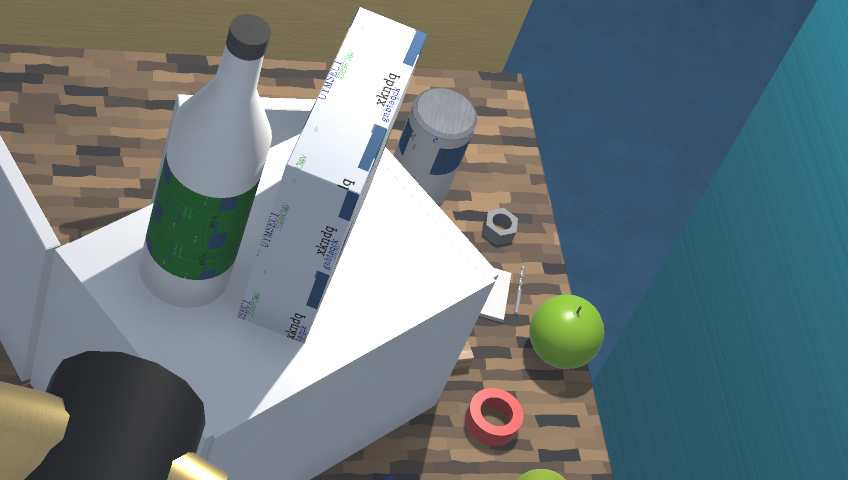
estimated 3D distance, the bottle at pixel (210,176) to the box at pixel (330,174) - 0.09m.
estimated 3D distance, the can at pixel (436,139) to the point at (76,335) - 0.44m.
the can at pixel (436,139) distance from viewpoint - 1.97m.
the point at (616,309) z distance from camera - 3.11m.
